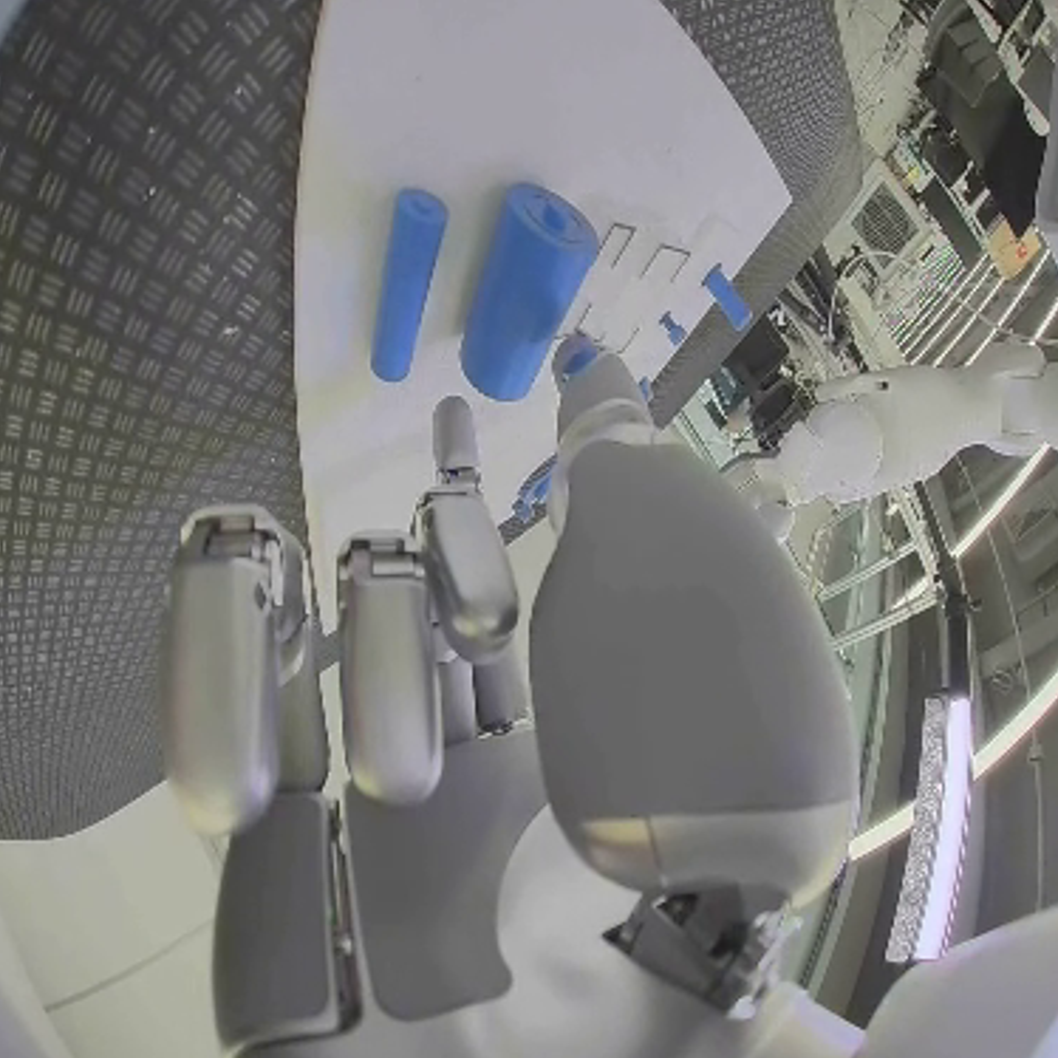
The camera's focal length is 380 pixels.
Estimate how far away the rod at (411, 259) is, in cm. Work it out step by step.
True size: about 5.0 cm
Edge pixels: (392, 379), (423, 192)
Size in pixels = sqrt((423 - 392)^2 + (379 - 192)^2) = 190 px
Depth = focal length * true size / size in pixels = 380 * 5.0 / 190 = 10.0 cm
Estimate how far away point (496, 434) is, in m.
0.260
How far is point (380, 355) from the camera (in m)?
0.115
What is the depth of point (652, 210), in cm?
16.2
